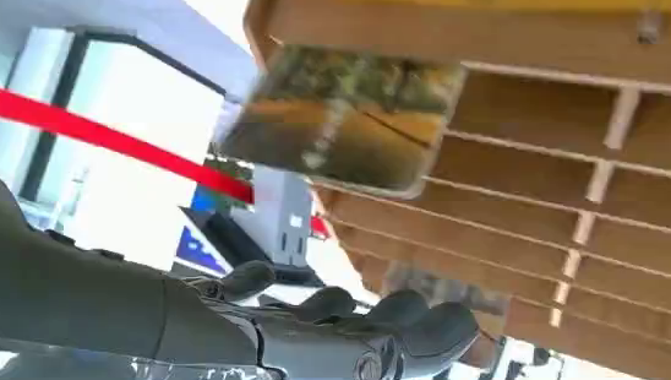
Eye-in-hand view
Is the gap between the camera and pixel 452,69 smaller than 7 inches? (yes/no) yes
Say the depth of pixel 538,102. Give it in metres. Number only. 0.149
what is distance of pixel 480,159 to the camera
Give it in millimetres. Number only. 175
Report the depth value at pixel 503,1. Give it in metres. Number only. 0.127
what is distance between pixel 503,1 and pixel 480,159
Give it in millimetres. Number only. 61
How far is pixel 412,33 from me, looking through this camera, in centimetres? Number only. 13.5
